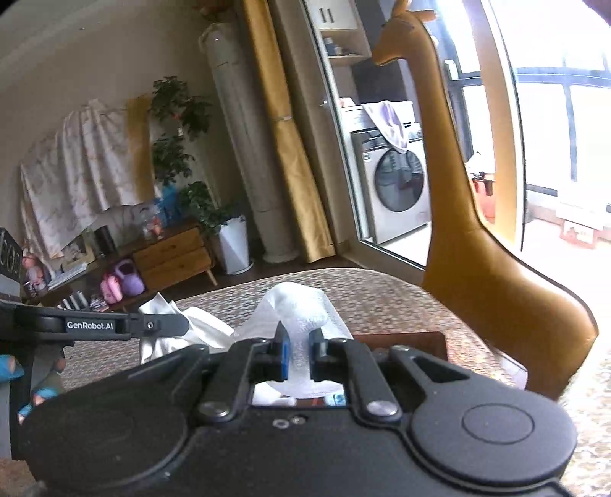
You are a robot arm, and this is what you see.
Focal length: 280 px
What's the camera depth reading for the spot at (450,271), in meters?
~0.81 meters
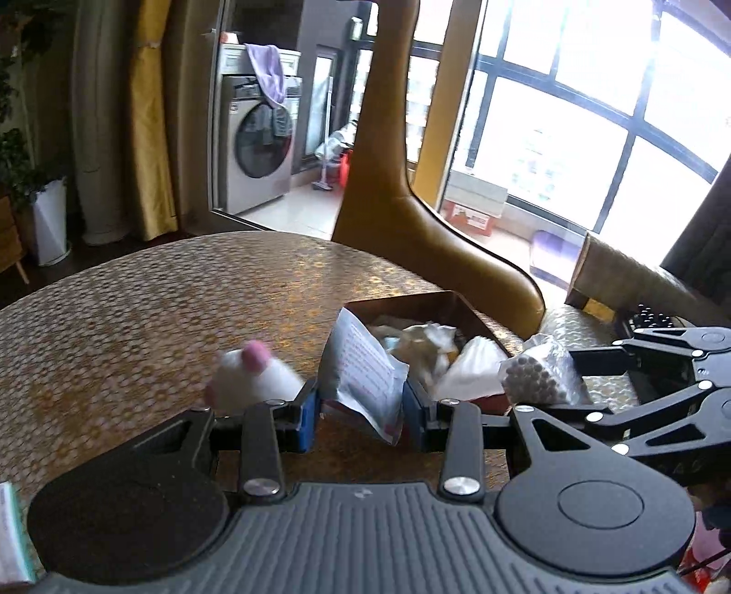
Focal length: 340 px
What's the camera depth reading for the spot at (617,205), in meters?
~2.03 meters
